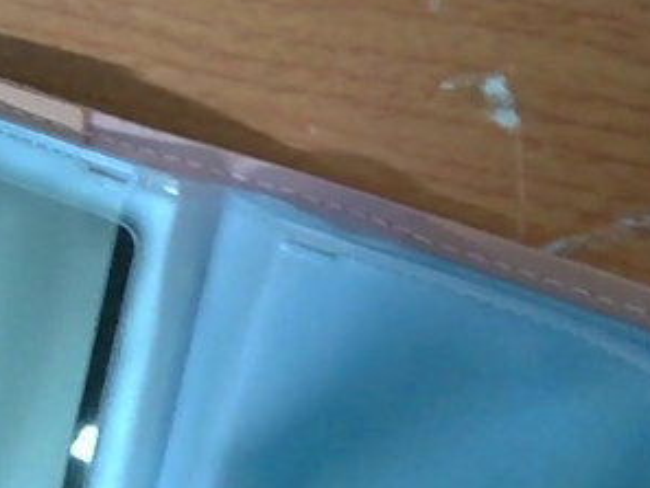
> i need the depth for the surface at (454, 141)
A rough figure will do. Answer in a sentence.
Seen from the camera, the surface at (454, 141) lies at a depth of 99mm.
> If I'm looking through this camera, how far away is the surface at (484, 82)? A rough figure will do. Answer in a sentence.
In camera coordinates, the surface at (484, 82) has a depth of 97mm.
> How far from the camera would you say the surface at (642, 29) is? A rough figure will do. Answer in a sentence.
Looking through the camera, the surface at (642, 29) is about 91mm away.
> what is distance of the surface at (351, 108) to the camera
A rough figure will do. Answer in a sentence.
The camera sees the surface at (351, 108) at a depth of 103mm.
